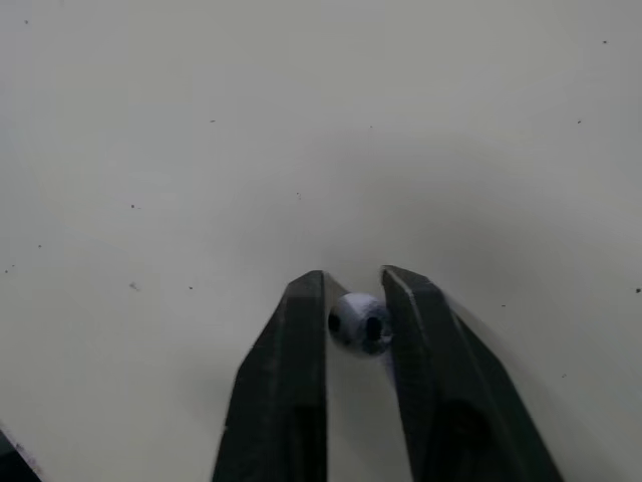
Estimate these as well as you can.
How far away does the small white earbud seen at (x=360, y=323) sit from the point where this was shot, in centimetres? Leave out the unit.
8.5
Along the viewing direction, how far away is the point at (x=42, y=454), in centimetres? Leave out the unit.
11.3
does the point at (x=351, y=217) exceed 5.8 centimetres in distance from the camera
yep
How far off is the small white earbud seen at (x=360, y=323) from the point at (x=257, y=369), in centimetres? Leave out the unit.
2.6
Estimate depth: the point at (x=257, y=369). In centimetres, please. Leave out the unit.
6.8
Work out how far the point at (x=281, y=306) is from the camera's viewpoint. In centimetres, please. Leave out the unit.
7.9
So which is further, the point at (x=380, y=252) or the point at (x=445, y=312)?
point at (x=380, y=252)
